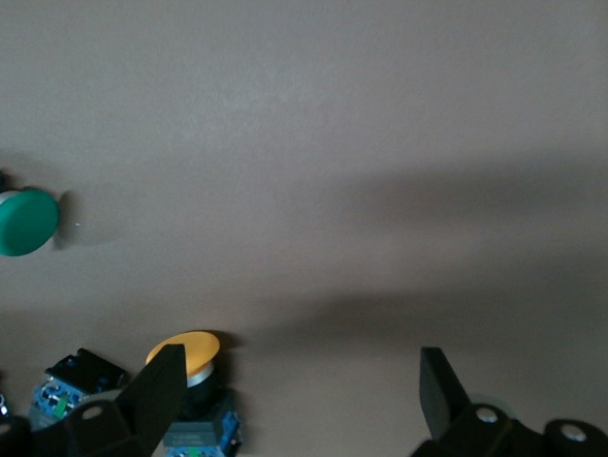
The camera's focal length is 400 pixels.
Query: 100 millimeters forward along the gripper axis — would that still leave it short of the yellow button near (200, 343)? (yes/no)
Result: No
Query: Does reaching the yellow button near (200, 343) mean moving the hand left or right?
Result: left
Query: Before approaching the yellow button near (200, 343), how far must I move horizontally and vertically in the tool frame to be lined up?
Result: 62 millimeters to the left / 21 millimeters down
